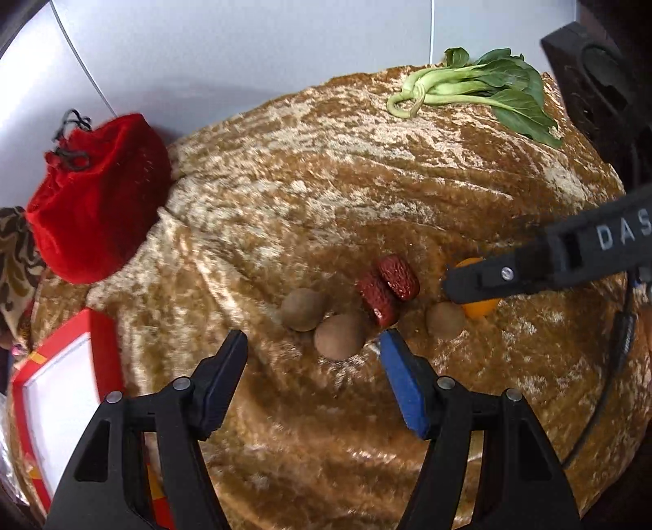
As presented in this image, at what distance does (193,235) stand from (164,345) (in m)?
0.075

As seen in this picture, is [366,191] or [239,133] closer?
[366,191]

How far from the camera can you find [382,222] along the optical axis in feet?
0.494

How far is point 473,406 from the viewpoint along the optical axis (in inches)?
2.44

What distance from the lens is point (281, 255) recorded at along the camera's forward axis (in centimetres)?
15.2

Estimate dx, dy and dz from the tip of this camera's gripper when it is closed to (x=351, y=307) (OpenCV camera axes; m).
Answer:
(0.021, -0.013, 0.004)

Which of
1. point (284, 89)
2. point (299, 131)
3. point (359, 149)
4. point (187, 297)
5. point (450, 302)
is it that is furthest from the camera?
point (284, 89)

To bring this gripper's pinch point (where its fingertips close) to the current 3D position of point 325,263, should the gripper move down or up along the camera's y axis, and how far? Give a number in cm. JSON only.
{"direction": "up", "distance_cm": 3.7}

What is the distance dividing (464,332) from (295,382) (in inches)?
3.85

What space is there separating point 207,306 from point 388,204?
0.434ft

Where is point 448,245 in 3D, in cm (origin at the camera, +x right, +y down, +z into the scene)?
(8.3, -1.3, 13.9)

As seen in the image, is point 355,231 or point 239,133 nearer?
point 355,231

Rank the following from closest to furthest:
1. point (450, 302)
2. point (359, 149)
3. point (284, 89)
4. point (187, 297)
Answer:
point (450, 302) < point (187, 297) < point (359, 149) < point (284, 89)

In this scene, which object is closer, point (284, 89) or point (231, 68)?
point (231, 68)

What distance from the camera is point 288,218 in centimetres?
16.1

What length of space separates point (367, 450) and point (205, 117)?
0.335 meters

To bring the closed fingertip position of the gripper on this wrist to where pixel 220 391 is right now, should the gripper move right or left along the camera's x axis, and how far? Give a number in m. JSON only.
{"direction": "left", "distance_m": 0.033}

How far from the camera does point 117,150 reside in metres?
0.133

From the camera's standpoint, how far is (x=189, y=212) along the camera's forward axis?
0.177 meters

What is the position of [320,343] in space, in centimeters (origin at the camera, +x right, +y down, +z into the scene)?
(0.3, 3.8, 12.1)

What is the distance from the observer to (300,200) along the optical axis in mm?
164

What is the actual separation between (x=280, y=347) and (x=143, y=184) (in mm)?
166

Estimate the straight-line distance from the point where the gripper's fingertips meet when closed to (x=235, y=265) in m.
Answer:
0.062

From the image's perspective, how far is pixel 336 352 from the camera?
0.384 ft

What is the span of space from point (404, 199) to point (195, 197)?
0.160 metres

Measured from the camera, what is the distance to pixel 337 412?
4.32 inches

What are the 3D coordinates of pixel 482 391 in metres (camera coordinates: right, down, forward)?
(0.093, 0.069, 0.102)
